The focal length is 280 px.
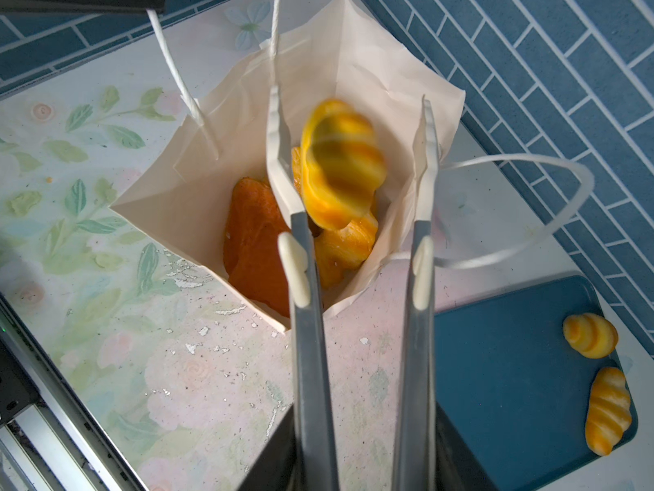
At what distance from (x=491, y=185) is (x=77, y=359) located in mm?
682

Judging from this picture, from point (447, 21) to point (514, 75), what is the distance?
0.152 metres

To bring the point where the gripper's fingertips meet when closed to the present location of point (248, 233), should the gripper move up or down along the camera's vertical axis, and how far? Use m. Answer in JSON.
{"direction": "up", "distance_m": 0.064}

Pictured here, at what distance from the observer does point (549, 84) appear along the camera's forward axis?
1.291 ft

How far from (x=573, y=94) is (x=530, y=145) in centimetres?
9.8

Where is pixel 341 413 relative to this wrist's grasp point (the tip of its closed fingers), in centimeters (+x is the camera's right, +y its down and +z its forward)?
(1.2, 17.0, 29.3)

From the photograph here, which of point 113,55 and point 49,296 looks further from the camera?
point 113,55

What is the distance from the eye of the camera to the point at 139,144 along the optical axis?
45.2 cm

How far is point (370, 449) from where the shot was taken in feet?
1.234

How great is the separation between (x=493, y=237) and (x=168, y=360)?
54.4cm

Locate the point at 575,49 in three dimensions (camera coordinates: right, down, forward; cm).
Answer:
(33.9, -25.1, 34.9)

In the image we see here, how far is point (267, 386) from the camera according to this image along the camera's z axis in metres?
0.387

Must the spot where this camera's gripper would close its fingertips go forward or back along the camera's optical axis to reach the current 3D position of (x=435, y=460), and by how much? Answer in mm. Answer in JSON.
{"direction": "back", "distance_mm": 23}

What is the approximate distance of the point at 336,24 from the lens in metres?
0.215

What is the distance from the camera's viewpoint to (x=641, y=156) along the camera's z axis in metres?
0.340

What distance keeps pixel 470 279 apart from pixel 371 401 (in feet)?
0.817

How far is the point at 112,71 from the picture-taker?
47.5 cm

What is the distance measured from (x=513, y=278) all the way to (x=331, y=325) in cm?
33.6

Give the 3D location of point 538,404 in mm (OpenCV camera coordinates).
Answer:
(345, 243, 402)

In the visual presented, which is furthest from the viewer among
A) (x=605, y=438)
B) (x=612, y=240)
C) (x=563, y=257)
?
(x=563, y=257)

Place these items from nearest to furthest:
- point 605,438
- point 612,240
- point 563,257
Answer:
point 605,438, point 612,240, point 563,257

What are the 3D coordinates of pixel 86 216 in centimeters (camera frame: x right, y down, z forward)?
(-32.2, -3.6, 42.1)

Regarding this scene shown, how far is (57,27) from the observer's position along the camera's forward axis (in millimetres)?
477

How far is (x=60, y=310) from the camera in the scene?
1.282 ft

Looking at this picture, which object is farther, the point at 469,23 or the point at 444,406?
the point at 469,23

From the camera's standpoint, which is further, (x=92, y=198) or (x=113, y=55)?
(x=113, y=55)

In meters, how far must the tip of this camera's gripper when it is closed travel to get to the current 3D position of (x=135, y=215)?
0.163
